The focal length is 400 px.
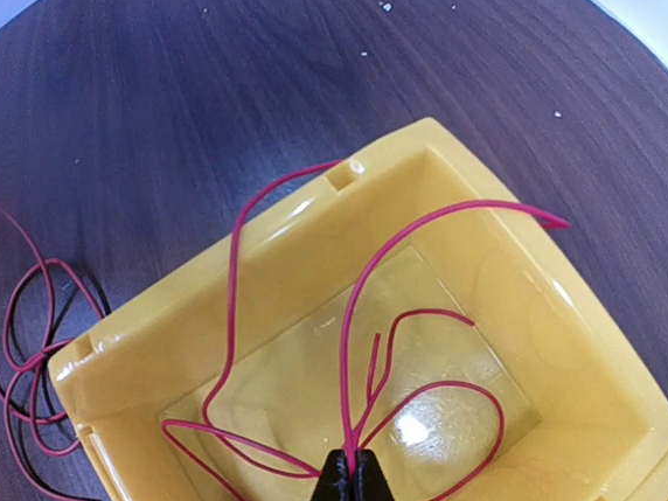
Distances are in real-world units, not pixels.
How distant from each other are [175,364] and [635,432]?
14.6cm

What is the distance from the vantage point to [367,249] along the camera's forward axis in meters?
0.138

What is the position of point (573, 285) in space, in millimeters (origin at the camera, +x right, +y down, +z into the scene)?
(61, 9, 88)

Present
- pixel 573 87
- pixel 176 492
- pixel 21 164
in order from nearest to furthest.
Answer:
pixel 176 492
pixel 573 87
pixel 21 164

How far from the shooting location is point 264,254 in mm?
101

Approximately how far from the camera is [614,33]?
222 millimetres

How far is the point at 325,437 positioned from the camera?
5.96 inches

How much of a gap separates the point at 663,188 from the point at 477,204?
0.176 meters

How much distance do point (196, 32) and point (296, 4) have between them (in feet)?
0.252

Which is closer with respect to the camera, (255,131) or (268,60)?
(255,131)

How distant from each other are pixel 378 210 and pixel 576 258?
118 mm

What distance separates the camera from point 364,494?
69 mm

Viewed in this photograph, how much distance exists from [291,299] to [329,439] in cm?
6.3

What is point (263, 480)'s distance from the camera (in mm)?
147

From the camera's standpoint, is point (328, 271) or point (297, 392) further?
point (297, 392)

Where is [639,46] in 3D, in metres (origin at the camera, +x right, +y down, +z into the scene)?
(0.237, -0.162, 0.216)

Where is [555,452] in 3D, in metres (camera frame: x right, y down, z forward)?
(0.073, 0.067, 0.105)

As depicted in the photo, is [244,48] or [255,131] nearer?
[255,131]

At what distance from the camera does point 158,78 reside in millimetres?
241

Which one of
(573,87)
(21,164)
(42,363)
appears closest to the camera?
(42,363)

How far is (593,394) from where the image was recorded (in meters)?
0.092

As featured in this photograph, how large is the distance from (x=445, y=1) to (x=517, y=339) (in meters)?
0.241

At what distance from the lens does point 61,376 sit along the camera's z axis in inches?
3.74
